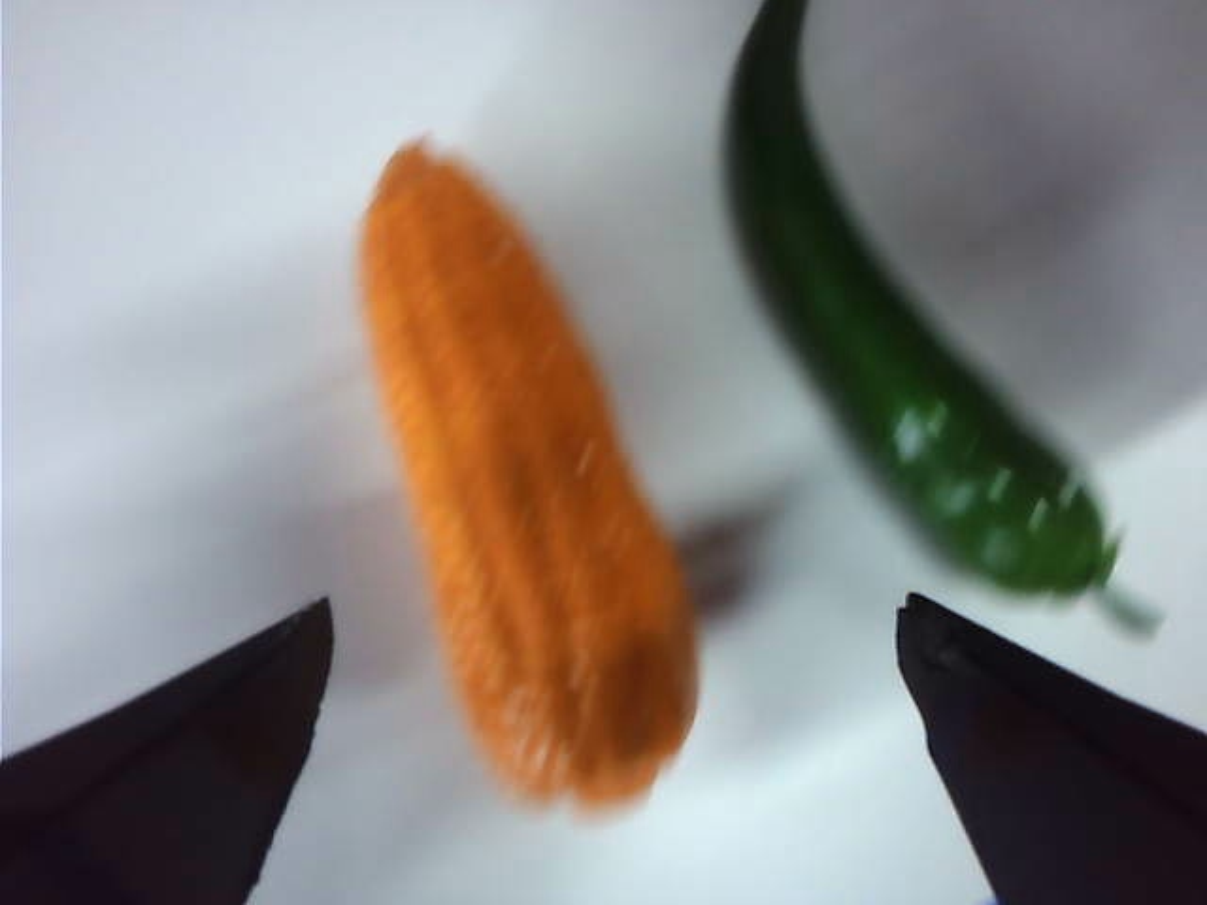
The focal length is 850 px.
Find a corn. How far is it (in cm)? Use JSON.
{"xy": [529, 564], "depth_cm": 15.1}
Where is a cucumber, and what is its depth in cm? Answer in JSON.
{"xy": [887, 378], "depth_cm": 18.3}
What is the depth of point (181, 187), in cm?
21.7
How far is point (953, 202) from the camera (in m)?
0.22
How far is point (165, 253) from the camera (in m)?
0.21
